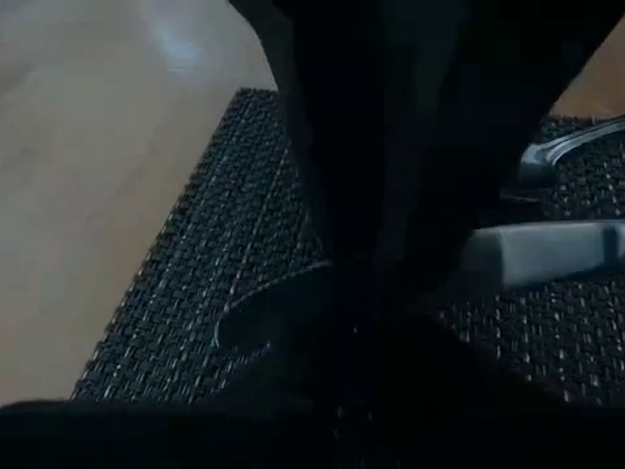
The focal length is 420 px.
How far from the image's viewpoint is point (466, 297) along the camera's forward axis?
0.109m

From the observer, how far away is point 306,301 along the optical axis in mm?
97

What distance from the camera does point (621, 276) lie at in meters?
0.120

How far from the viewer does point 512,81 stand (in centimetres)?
5.4

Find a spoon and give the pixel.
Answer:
[573, 143]

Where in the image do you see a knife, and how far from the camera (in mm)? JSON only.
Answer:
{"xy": [585, 245], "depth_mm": 111}

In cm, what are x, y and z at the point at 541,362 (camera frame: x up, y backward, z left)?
(-3.4, -10.9, -6.0)

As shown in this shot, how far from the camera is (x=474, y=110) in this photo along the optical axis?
0.057 meters

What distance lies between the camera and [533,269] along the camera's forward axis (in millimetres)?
109

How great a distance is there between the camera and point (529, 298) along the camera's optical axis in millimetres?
120

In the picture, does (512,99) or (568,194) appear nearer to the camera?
(512,99)

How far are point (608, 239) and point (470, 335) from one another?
0.148 feet

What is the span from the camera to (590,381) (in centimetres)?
10.7

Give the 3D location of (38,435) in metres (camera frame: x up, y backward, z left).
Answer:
(-0.017, -0.035, 0.023)

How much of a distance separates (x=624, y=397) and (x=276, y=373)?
0.310ft

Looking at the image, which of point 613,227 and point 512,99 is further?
point 613,227

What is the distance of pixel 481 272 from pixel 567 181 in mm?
59

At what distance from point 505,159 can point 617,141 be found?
110 millimetres

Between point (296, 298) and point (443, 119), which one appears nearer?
point (443, 119)
